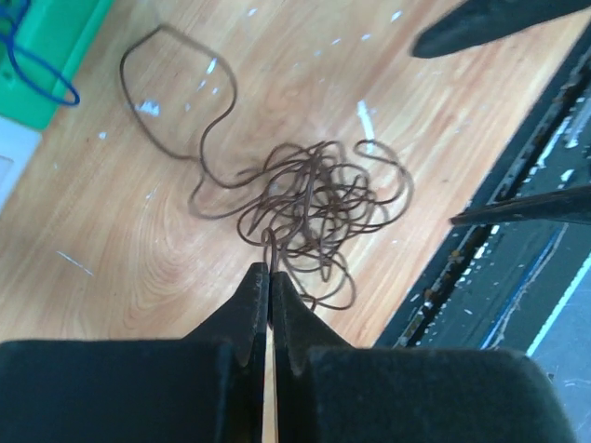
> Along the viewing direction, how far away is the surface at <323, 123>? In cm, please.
I'd estimate 25.6 centimetres.
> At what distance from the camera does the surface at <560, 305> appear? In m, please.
About 0.386 metres from the camera.
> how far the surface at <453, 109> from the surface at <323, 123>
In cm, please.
I'd say 10.5 centimetres.
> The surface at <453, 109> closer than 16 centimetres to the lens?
no
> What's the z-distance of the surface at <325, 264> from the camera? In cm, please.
That's 27.7 centimetres.
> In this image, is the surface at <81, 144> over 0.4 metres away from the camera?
no
